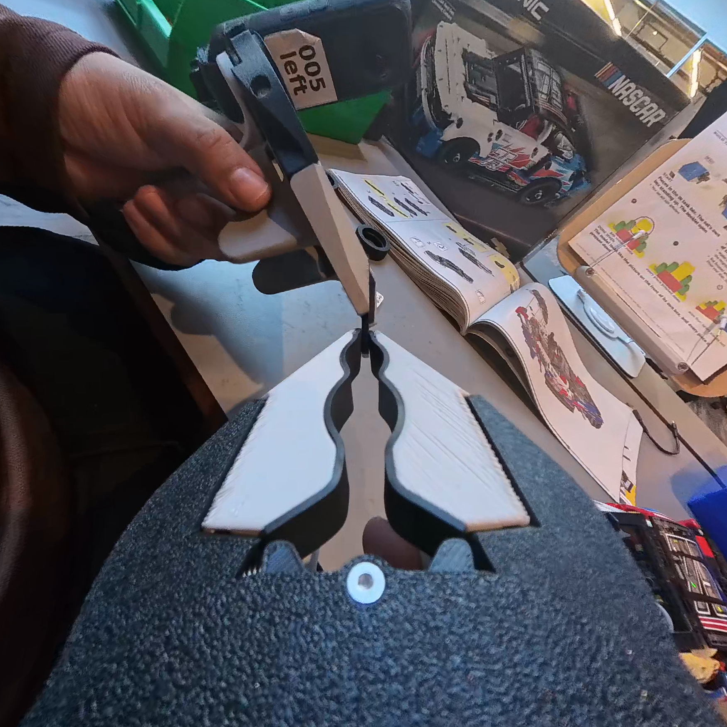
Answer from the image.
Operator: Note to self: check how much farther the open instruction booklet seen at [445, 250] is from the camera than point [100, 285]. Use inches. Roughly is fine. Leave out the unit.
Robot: 5
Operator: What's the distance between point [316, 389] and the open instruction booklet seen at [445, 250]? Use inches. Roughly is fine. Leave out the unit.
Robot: 14
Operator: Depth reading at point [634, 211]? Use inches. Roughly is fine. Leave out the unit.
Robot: 20
